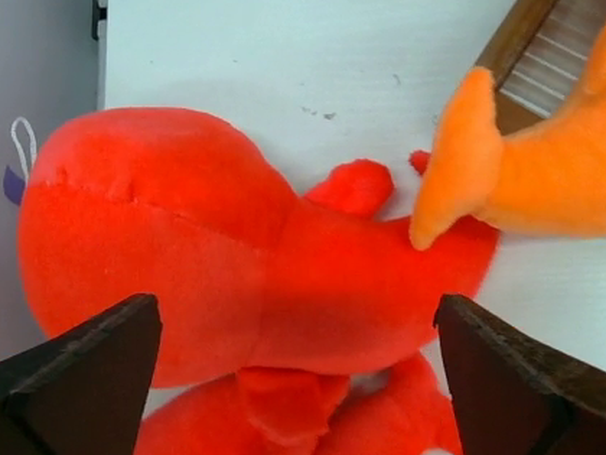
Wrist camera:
| farther from lens, the spot at pixel (391, 132) or the spot at pixel (263, 331) | spot at pixel (391, 132) |
| farther item, the red sharks at pixel (188, 249) vs the spot at pixel (9, 282) | spot at pixel (9, 282) |
| the spot at pixel (409, 278) distance to camera (inches) | 8.6 |
| the spot at pixel (300, 39) camera depth (inches) | 11.5 |
| estimated depth of the spot at pixel (508, 22) (inches) | 9.0 |
| distance from camera to the spot at pixel (420, 136) (inches) | 10.7 |
